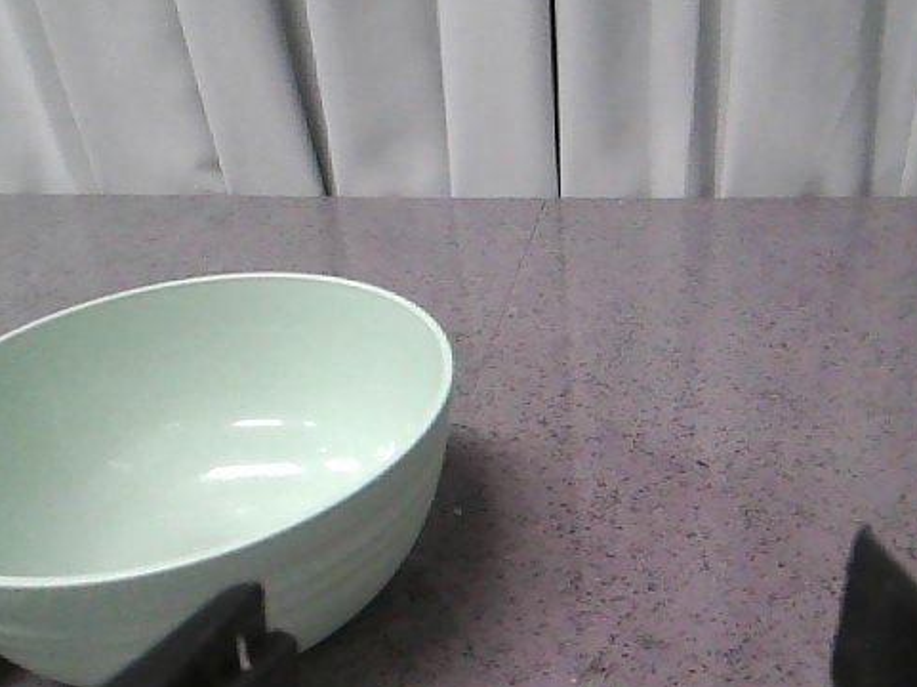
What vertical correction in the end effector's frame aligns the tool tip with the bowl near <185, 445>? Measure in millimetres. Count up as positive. -105
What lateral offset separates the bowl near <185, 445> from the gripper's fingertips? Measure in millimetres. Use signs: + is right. -166
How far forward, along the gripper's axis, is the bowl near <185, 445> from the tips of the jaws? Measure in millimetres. 293
